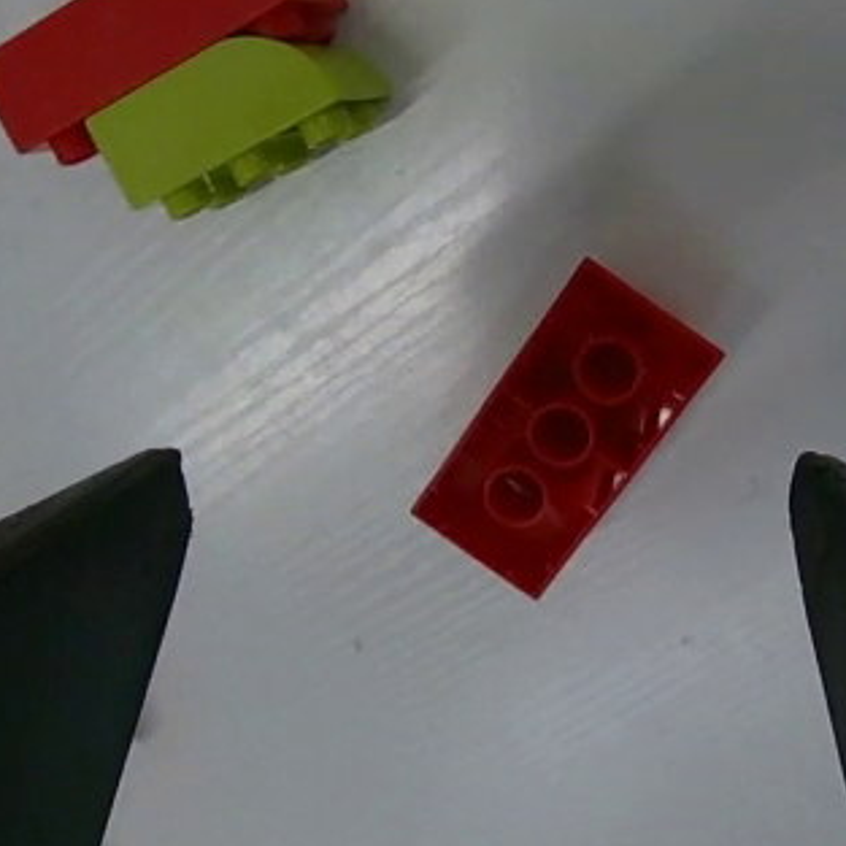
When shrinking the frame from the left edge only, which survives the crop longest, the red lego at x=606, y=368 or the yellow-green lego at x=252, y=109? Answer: the red lego
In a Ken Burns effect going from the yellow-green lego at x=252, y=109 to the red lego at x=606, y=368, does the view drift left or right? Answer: right
